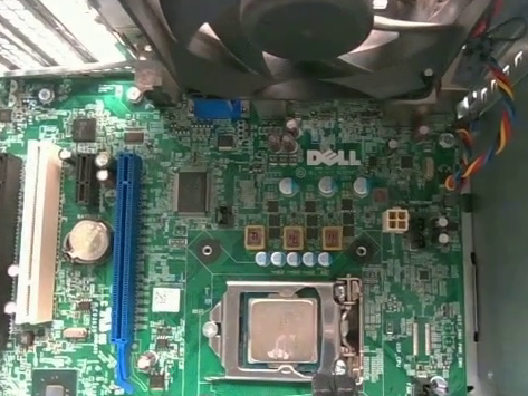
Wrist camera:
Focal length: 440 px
The small square silver-topped cpu @ x=282, y=336: how wide? [inches] Just the number.
Answer:
1.2
